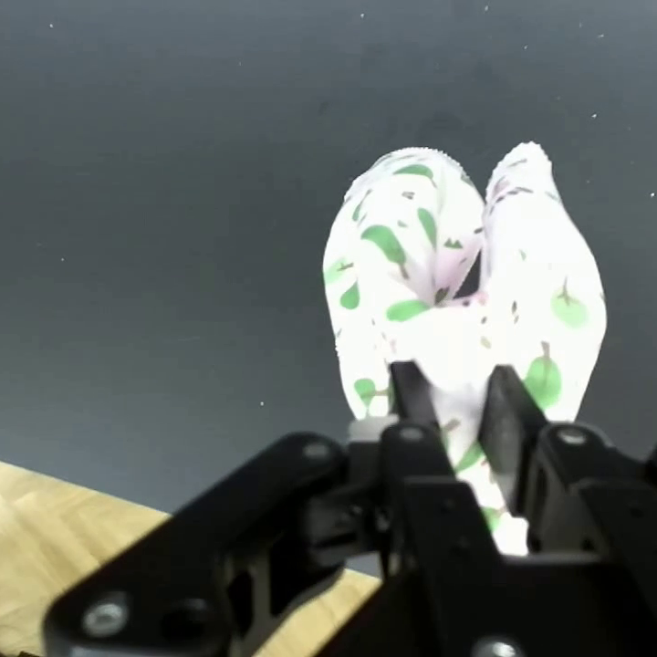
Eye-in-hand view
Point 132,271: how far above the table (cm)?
0 cm
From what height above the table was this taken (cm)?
40 cm
